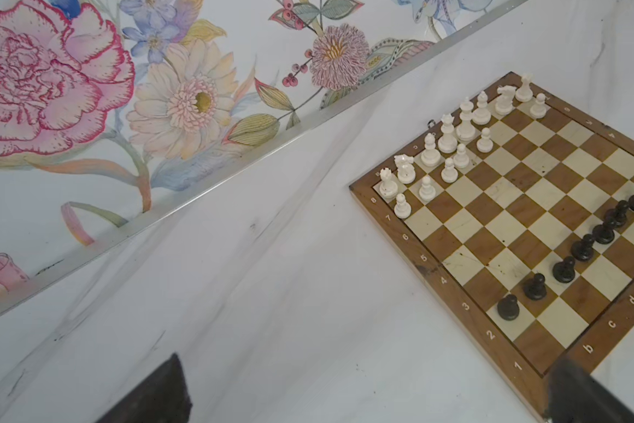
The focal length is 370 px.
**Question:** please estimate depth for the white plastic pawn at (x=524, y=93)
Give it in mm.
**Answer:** 406 mm

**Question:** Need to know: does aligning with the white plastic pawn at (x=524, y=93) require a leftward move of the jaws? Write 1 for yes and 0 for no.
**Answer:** 0

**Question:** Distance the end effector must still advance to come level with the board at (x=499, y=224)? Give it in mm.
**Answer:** 210 mm

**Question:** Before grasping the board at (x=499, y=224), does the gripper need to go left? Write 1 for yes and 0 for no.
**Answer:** 0

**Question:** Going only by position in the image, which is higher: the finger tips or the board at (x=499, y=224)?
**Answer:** the board at (x=499, y=224)

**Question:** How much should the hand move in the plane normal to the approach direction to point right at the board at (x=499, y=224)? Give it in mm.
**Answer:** right 119 mm, down 98 mm

